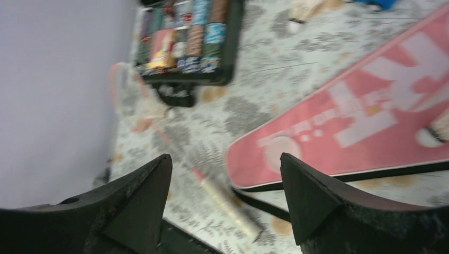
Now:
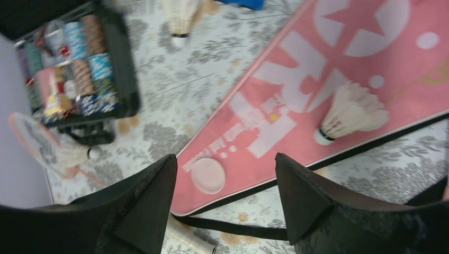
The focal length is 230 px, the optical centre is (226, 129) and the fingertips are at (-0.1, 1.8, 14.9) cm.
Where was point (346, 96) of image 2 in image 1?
out of view
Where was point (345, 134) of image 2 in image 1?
out of view
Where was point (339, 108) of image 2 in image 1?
out of view
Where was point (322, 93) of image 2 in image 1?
[439, 96]
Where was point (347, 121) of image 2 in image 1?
out of view
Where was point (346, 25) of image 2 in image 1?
out of view
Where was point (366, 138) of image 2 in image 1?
out of view
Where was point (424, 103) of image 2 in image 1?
out of view
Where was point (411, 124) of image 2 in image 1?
out of view
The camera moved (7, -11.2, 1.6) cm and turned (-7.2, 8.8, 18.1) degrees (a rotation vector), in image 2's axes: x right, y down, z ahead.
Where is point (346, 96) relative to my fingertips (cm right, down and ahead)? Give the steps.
Same point in image 1: out of view, so can't triangulate
Depth ≈ 25.8 cm
Right of the camera = (x - centre x) * depth / focal length = (346 - 226) * 25.8 / 230 = 13.5 cm
Down from the camera = (y - centre y) * depth / focal length = (96 - 129) * 25.8 / 230 = -3.7 cm
From the fingertips = (right, down, depth) - fingertips = (13.5, -3.7, 25.8) - (-0.1, 1.8, 14.9) = (13.6, -5.5, 10.9) cm
Between the fingers? no
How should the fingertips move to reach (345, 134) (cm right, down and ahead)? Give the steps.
Same point in image 1: out of view, so can't triangulate
Depth ≈ 28.2 cm
Right of the camera = (x - centre x) * depth / focal length = (345 - 226) * 28.2 / 230 = 14.6 cm
Down from the camera = (y - centre y) * depth / focal length = (134 - 129) * 28.2 / 230 = 0.6 cm
From the fingertips = (right, down, depth) - fingertips = (14.6, 0.6, 28.2) - (-0.1, 1.8, 14.9) = (14.7, -1.2, 13.3) cm
Between the fingers? no
